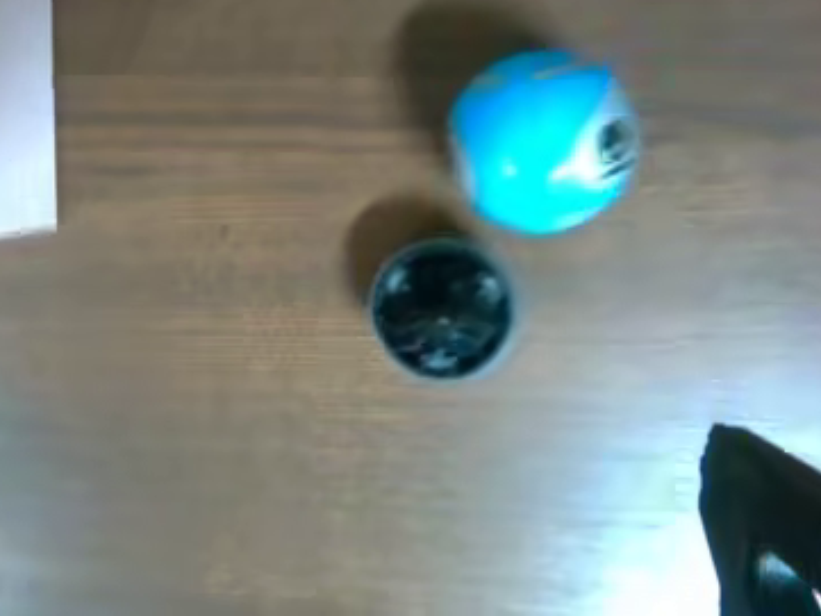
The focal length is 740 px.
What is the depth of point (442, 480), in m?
0.290
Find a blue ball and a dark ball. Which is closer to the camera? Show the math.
Blue ball: at (544, 139), depth ~ 22.3 cm
Dark ball: at (442, 308), depth ~ 25.9 cm
Compare the depths: 22.3 < 25.9
Closer to the camera: blue ball
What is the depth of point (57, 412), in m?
0.312
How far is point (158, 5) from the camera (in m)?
0.296
